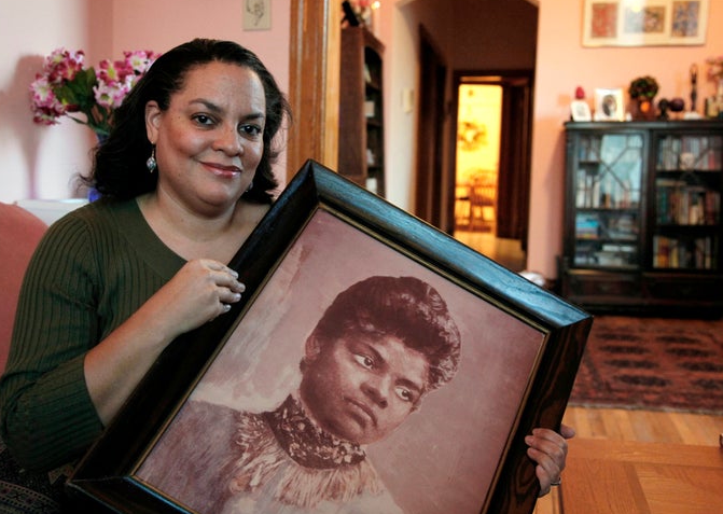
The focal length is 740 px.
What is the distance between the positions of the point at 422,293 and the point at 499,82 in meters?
9.25

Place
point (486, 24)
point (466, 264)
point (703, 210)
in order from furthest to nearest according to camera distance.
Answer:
point (486, 24)
point (703, 210)
point (466, 264)

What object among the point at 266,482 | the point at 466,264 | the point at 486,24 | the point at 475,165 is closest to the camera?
the point at 266,482

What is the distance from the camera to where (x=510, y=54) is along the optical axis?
8745 millimetres

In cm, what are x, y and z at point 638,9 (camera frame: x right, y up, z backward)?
(220, 197, -587)

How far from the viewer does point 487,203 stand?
13.7m

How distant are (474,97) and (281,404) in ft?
44.6

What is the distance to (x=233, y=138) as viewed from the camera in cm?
110

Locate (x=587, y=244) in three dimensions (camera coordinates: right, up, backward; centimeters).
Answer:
(182, 10, -593)

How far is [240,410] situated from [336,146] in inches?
98.2

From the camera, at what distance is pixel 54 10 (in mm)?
2639

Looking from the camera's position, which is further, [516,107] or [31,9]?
[516,107]

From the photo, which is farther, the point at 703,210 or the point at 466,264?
the point at 703,210

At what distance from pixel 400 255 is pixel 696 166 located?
17.7ft

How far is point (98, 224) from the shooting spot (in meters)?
1.14

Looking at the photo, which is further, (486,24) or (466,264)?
(486,24)

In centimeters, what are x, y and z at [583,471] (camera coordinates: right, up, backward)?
(46, -44, -152)

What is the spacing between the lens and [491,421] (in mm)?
934

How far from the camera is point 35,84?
7.83 feet

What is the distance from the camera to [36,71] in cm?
252

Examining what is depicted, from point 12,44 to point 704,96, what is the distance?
5221mm

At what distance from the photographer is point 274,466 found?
34.2 inches

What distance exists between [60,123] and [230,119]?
1.82 meters
